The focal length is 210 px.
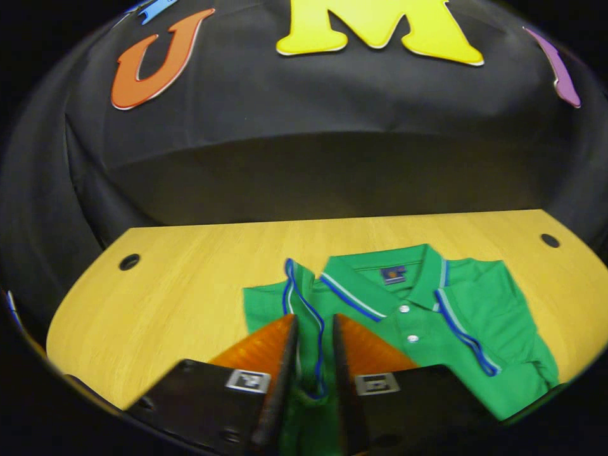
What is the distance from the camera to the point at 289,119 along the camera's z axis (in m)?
0.27

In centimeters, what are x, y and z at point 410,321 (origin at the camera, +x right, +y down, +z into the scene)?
(12.3, 12.4, 19.0)

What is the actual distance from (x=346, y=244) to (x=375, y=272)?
9.1cm

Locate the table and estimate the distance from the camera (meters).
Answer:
(163, 304), 0.250 meters

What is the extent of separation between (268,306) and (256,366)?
0.17 meters

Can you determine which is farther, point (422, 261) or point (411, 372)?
point (422, 261)

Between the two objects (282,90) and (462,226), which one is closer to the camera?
(282,90)

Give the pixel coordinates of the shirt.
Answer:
[448, 316]

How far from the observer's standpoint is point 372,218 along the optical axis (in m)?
0.42

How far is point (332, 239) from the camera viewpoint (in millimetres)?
367

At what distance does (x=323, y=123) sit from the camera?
272 millimetres

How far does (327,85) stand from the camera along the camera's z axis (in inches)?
9.27

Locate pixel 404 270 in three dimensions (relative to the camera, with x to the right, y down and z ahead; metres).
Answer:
(0.148, 0.072, 0.268)

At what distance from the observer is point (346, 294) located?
0.24 m

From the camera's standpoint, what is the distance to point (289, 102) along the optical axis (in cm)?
25.5

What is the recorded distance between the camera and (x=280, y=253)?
348mm

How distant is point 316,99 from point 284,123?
6.6 cm

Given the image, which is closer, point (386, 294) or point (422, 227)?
point (386, 294)

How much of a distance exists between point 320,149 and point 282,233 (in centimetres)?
19.4
